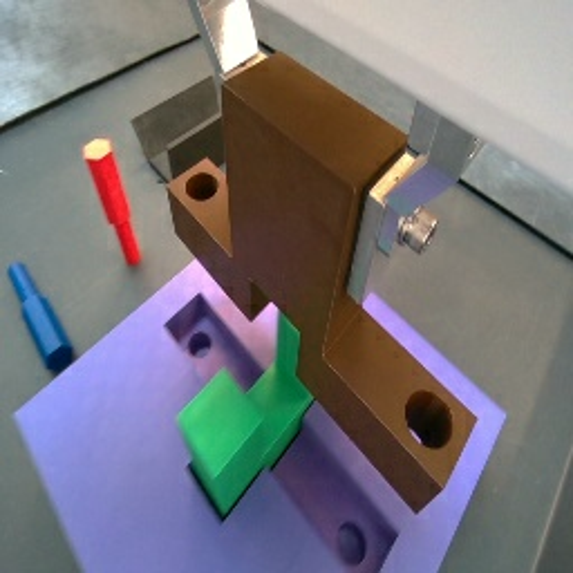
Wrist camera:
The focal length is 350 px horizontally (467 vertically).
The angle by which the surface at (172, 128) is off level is 54 deg.
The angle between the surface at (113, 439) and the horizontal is 1 deg.
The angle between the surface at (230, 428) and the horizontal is 3 deg.
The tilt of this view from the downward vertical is 39 deg.
